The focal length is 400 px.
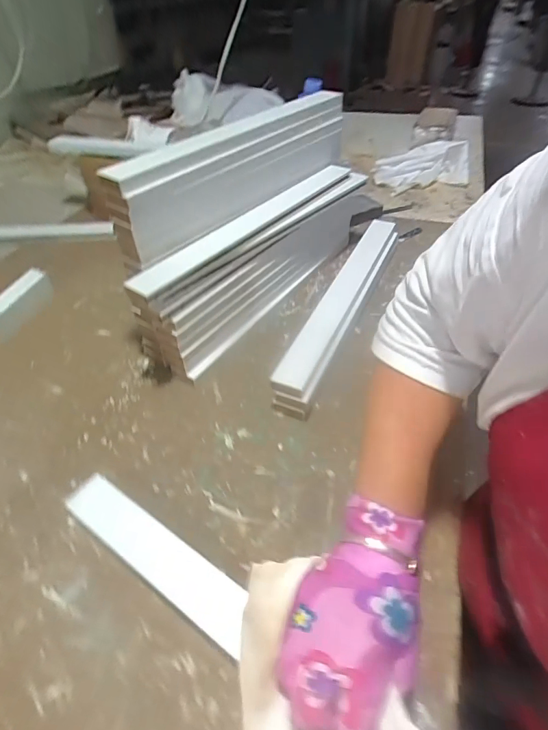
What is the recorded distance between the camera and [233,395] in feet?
1.64

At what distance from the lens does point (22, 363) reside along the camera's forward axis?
54.0 cm

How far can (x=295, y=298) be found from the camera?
2.103 feet

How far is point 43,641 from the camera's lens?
321 millimetres

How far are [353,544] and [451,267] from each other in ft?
0.70

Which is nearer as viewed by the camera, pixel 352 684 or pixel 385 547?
pixel 352 684

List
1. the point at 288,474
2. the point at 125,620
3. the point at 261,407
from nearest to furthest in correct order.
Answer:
the point at 125,620 < the point at 288,474 < the point at 261,407

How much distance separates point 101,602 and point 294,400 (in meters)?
0.26

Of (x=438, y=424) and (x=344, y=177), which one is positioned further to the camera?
(x=344, y=177)

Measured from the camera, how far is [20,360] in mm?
541

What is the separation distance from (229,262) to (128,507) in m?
0.31

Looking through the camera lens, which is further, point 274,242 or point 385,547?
point 274,242

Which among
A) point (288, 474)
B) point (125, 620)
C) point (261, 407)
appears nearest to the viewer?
point (125, 620)

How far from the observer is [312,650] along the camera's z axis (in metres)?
0.25

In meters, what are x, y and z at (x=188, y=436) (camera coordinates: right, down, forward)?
(-0.099, 0.083, 0.460)

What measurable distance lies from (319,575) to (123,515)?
197 mm

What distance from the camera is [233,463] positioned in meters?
0.43

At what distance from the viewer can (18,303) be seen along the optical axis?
595 mm

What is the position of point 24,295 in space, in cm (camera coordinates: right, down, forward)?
(-38.2, -10.6, 60.8)

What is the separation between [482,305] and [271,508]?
0.27 metres

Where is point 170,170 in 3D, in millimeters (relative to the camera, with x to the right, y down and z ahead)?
(-116, -218, 445)

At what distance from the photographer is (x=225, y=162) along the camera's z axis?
50.1 cm

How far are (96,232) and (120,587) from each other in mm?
654
